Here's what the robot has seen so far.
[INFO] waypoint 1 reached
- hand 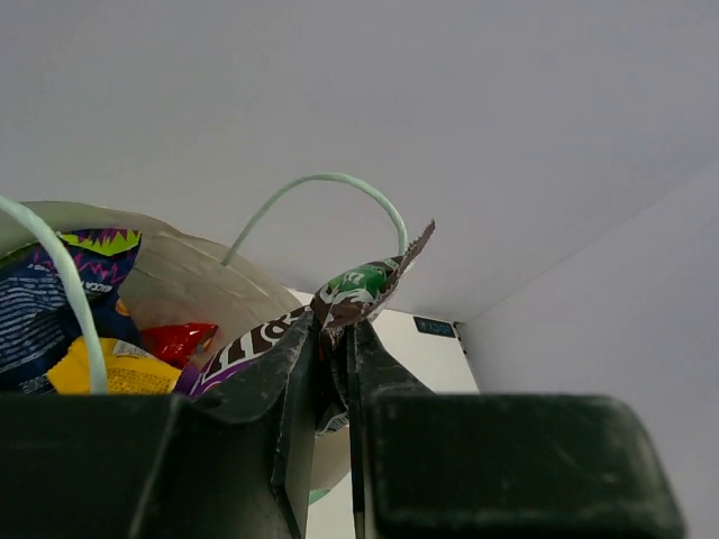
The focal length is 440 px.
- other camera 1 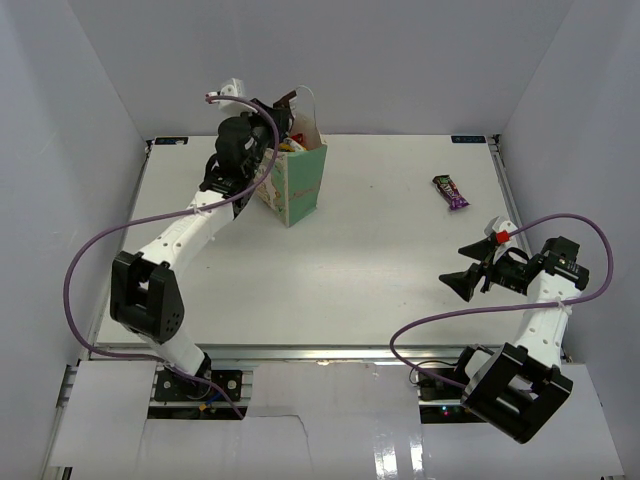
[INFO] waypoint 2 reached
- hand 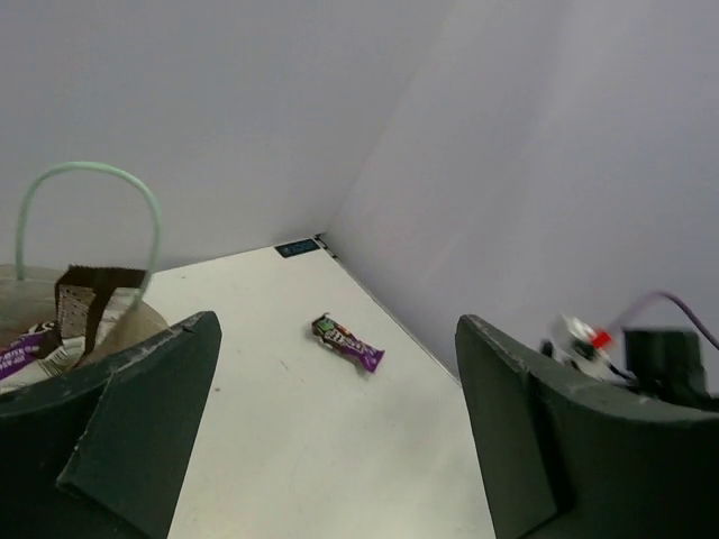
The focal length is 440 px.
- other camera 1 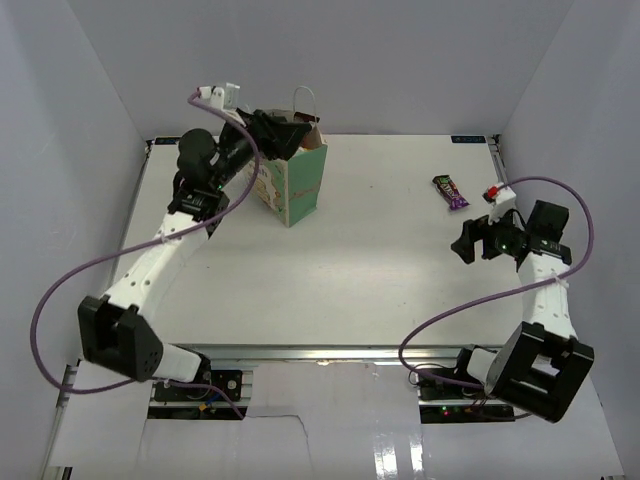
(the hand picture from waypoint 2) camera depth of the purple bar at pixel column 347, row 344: 72 cm
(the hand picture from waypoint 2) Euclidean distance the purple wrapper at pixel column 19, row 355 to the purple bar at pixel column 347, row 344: 50 cm
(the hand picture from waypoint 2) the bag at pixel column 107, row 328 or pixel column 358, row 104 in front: The bag at pixel column 107, row 328
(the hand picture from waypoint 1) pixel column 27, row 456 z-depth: 3 cm
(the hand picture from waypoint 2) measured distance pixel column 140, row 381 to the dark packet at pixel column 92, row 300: 21 cm
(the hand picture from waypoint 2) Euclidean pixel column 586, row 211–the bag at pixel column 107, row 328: 67 cm
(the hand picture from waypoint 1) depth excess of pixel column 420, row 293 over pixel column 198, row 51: 41 cm
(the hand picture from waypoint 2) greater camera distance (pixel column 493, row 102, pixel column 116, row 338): Pixel column 493, row 102
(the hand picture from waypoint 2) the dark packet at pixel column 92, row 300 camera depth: 28 cm
